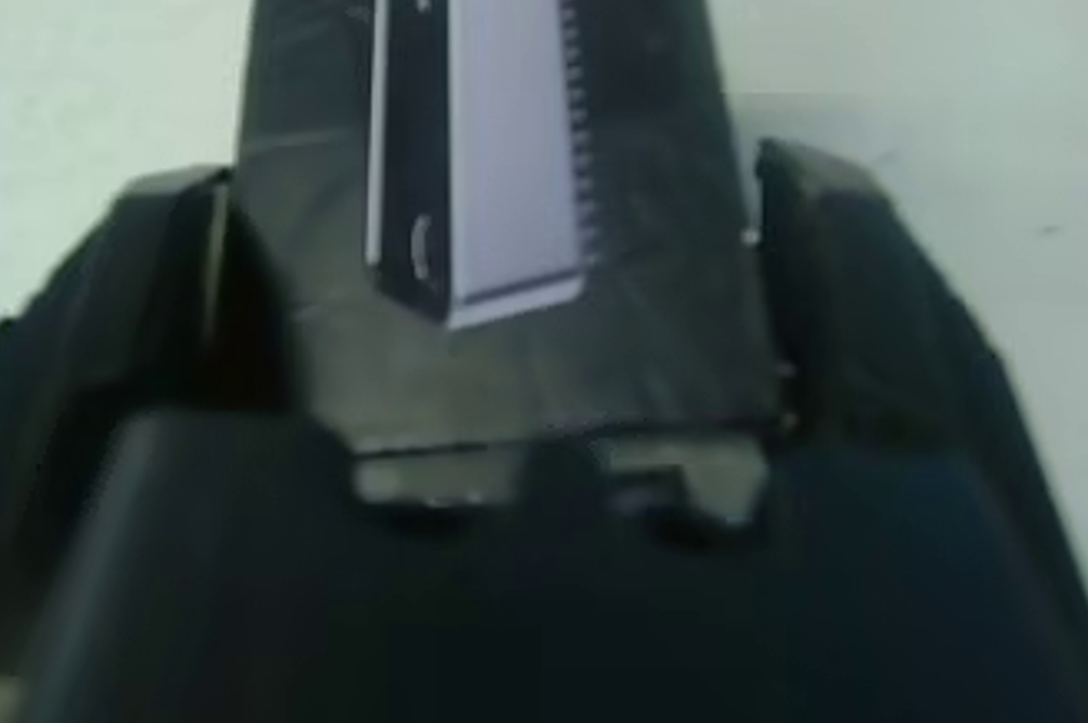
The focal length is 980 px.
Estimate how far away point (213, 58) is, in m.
0.184
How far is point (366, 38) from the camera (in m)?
0.118
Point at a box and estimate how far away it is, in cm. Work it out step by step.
Position in the image: (492, 203)
Endpoints: (241, 141), (710, 50)
Span in pixels = √((710 − 241)² + (141 − 50)²) = 478 px
Actual span ≈ 5.5 cm
Distance from the camera = focal length × actual span ÷ span in pixels = 980 × 5.5 ÷ 478 = 11.3 cm
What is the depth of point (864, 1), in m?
0.169
